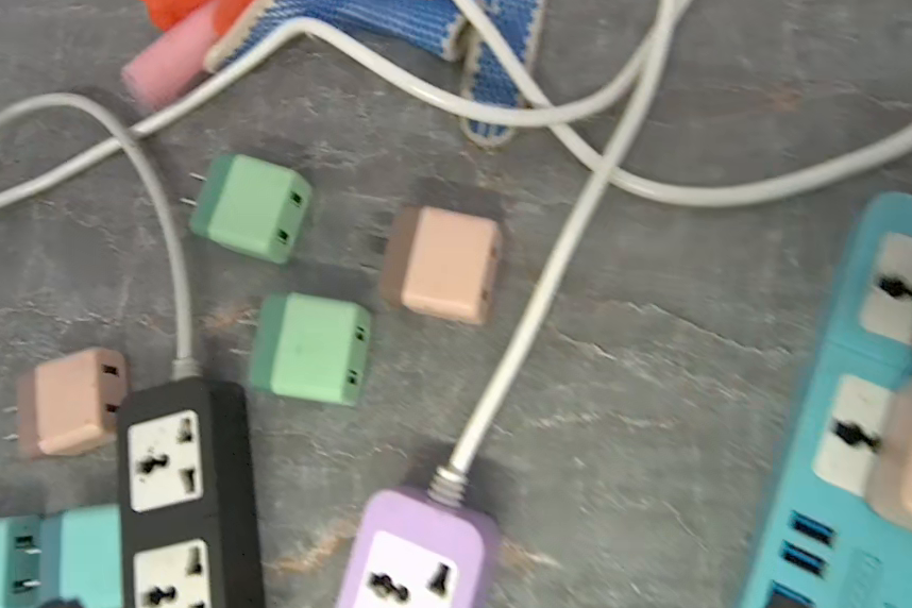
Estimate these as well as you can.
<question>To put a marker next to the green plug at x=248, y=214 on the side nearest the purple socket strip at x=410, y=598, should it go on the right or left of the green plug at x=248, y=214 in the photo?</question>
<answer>right</answer>
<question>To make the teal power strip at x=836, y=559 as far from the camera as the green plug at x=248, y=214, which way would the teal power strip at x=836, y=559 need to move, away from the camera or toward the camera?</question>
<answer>away from the camera</answer>
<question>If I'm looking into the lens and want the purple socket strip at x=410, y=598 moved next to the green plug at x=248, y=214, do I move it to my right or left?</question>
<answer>right</answer>
